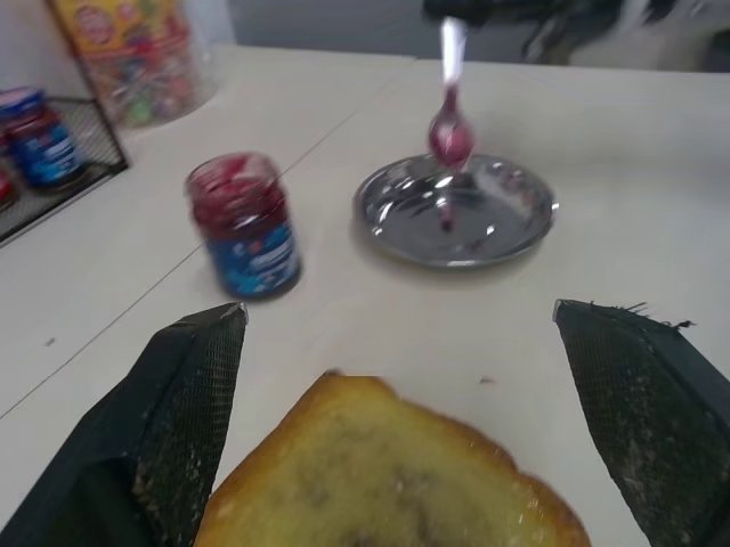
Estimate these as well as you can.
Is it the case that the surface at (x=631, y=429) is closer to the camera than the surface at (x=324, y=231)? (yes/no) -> Yes.
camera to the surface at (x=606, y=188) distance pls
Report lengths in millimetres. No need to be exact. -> 359
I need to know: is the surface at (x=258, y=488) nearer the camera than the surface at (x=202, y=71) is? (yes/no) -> Yes.
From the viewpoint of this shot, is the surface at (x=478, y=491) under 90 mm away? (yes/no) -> No.
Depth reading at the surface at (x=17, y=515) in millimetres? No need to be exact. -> 53
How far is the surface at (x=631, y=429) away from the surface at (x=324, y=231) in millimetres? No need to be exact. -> 292
